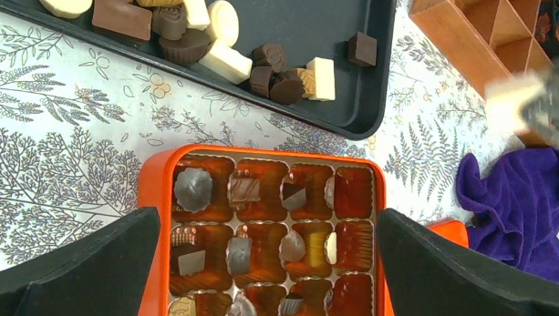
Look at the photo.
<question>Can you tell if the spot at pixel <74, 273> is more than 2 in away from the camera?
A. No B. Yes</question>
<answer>B.</answer>
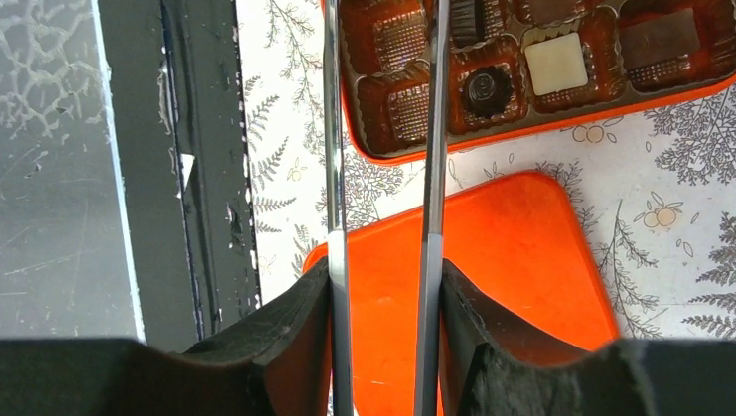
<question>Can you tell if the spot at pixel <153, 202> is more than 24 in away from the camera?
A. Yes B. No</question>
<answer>B.</answer>
